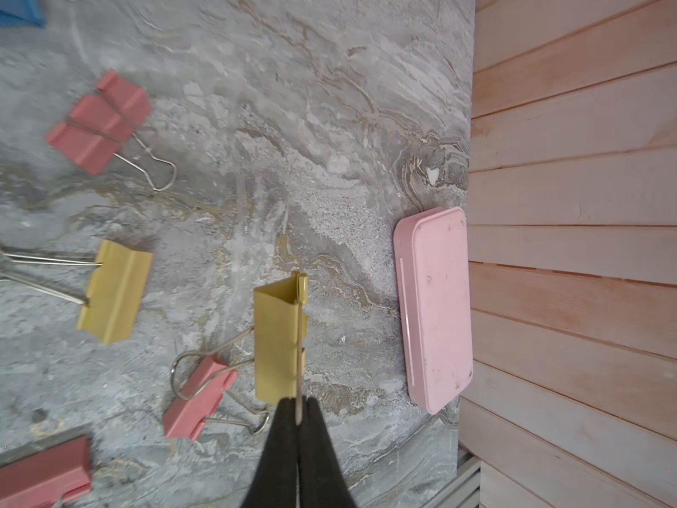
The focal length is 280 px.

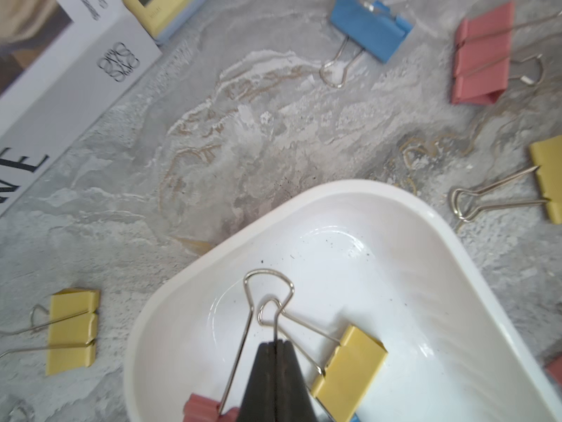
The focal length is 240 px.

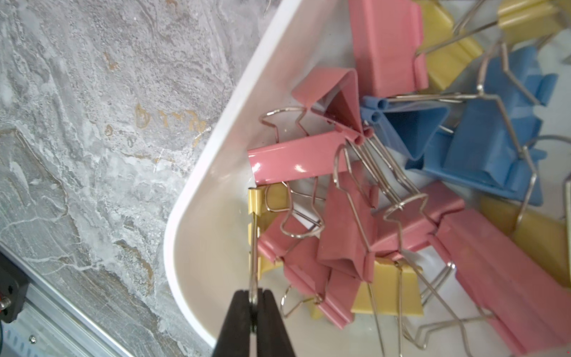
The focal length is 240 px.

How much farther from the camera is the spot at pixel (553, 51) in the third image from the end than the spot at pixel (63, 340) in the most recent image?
102 millimeters.

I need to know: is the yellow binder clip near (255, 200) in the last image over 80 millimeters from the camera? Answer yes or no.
Yes.

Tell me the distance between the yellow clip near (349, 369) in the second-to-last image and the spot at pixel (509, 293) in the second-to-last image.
113 millimeters.

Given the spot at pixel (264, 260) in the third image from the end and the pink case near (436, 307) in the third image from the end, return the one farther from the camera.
The pink case near (436, 307) in the third image from the end.

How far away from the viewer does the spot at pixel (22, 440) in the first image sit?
138 millimeters.

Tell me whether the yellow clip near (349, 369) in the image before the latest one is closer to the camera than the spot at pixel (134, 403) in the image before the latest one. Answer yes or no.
No.

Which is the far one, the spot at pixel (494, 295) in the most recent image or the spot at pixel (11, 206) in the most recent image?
The spot at pixel (11, 206) in the most recent image.

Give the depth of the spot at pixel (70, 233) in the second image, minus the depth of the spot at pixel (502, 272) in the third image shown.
54 millimeters.

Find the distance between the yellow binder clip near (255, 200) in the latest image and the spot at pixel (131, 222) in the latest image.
126 millimeters.

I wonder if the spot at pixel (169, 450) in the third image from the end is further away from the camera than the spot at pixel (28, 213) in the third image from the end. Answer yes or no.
Yes.

